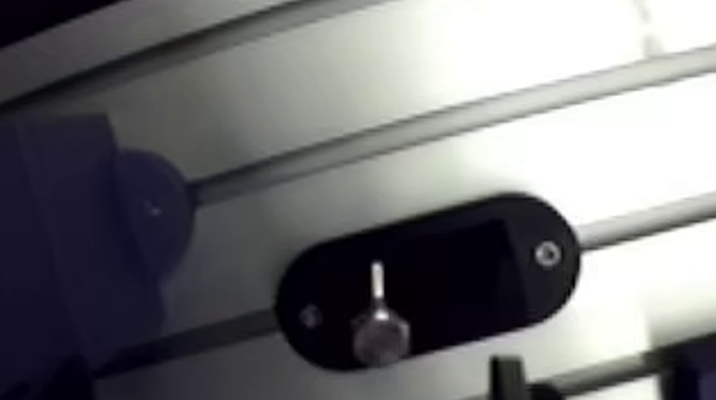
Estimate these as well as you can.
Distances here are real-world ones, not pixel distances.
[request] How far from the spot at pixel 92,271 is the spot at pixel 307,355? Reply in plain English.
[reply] The spot at pixel 92,271 lies at a distance from the spot at pixel 307,355 of about 8.1 cm.
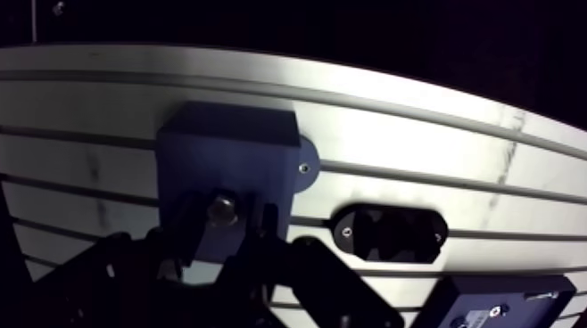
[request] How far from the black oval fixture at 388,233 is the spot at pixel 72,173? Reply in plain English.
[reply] The black oval fixture at 388,233 lies at a distance from the spot at pixel 72,173 of about 26.4 cm.
